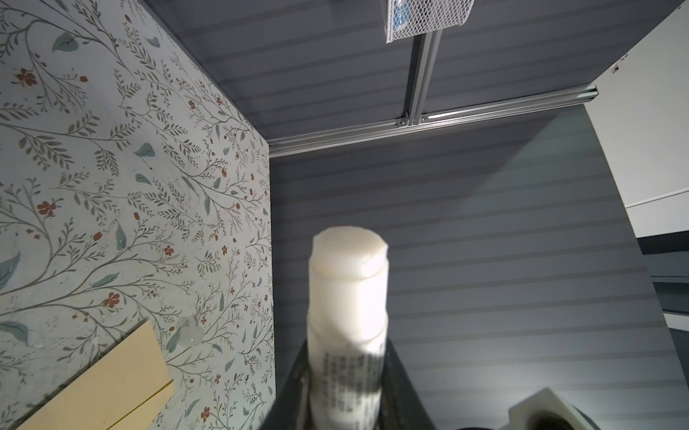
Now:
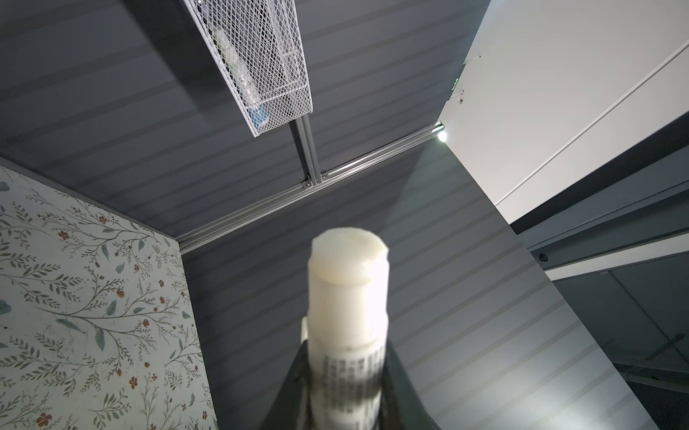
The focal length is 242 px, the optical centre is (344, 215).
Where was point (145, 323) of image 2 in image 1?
[237, 206]
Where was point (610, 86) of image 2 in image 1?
out of view
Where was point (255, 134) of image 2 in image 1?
[388, 40]
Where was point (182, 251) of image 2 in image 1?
[270, 154]
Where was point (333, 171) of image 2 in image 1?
[436, 115]
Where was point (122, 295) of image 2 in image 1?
[225, 175]
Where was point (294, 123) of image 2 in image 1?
[423, 40]
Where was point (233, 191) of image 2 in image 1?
[329, 108]
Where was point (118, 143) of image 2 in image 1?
[246, 23]
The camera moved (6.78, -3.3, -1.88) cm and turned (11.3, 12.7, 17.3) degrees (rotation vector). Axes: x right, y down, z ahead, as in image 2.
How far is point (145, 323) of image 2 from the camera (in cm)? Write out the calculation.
Match in image 1: (237, 206)
Lens distortion: small
Corrected for the turn = (237, 206) rotated by (-11.3, -12.7, -17.3) degrees = (172, 303)
Parallax in x = 172 − 145 = 27 px
Pixels from centre = 172 − 344 = -172 px
Depth = (focal length × move right − pixels from centre × move ahead) / parallax = (242 × 6.78 − (-172) × (-1.88)) / 27 = (1640.76 − 323.36) / 27 = 1317.4 / 27 = 48.8 cm
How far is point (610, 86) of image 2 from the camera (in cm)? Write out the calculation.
Match in image 1: out of view, so can't triangulate
Estimated depth ≈ 126.8 cm
